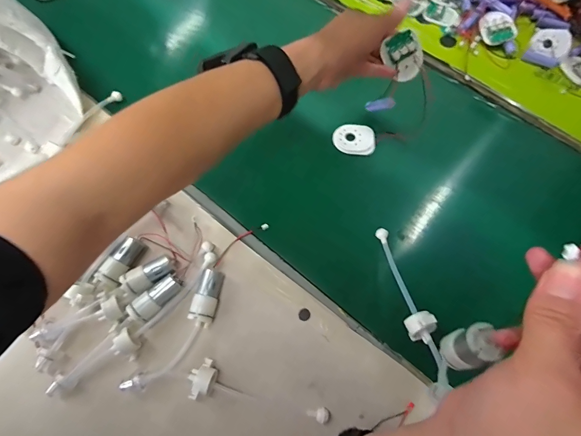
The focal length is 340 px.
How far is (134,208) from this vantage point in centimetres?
24.2

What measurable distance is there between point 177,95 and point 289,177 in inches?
11.08

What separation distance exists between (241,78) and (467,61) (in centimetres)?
43.4

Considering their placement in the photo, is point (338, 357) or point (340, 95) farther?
point (340, 95)

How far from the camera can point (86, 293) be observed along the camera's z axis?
0.381m

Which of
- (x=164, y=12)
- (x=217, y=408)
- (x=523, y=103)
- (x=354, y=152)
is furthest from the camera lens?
(x=164, y=12)

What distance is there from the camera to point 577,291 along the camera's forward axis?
0.562 ft

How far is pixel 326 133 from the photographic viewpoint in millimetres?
508

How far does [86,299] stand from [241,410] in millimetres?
211

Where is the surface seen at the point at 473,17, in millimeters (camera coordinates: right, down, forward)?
(302, -332, 558)

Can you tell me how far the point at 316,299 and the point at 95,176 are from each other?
266 mm

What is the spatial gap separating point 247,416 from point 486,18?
686 millimetres

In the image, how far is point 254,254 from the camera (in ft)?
1.319

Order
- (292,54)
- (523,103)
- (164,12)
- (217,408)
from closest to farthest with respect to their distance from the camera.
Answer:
(292,54) < (217,408) < (523,103) < (164,12)

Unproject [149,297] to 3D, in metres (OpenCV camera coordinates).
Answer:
(-0.156, 0.088, 0.373)

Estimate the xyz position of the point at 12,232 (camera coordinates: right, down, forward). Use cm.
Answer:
(-15.6, 0.8, 18.8)

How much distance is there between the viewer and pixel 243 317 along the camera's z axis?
1.271 ft

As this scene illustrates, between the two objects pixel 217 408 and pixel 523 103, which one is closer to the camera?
pixel 217 408

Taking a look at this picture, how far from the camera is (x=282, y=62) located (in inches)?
11.94

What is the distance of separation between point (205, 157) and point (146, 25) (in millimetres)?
582

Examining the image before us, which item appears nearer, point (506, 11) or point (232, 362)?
point (232, 362)

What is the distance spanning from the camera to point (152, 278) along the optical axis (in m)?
0.385

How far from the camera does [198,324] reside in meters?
0.371
